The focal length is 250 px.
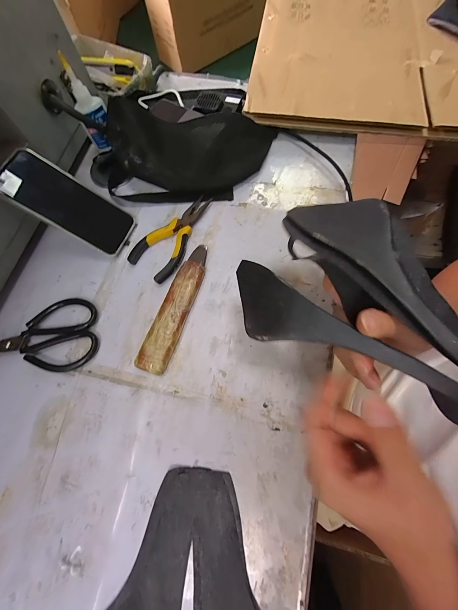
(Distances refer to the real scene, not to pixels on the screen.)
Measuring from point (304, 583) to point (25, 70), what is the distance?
0.681 meters

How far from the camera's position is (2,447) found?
0.316m

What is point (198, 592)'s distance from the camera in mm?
259

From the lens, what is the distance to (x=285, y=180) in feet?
1.382

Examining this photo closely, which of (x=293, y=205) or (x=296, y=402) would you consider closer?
(x=296, y=402)

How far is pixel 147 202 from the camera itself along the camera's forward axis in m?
0.418

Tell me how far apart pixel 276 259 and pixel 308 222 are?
0.112 metres

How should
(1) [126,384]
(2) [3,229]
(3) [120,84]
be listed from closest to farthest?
(1) [126,384], (2) [3,229], (3) [120,84]

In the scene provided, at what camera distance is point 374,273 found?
218 mm

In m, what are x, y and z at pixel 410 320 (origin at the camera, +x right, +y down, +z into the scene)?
(0.144, 0.012, 0.201)

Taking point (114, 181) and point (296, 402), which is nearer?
point (296, 402)

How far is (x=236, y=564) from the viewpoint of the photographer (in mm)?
262

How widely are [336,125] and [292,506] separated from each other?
544 mm

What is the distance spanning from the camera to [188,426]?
31.2 centimetres

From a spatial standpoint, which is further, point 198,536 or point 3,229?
point 3,229

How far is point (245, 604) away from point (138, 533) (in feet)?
0.413

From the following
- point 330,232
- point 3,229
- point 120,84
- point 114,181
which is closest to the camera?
point 330,232

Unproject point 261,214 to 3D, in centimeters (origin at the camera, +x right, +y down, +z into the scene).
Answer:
(5.2, -14.4, 40.2)

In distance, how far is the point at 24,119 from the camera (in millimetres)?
339

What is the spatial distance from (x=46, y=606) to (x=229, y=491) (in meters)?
0.215

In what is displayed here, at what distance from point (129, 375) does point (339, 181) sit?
43.1 cm

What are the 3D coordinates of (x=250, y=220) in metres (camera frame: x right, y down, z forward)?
(0.033, -0.133, 0.400)

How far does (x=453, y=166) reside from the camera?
0.972 metres
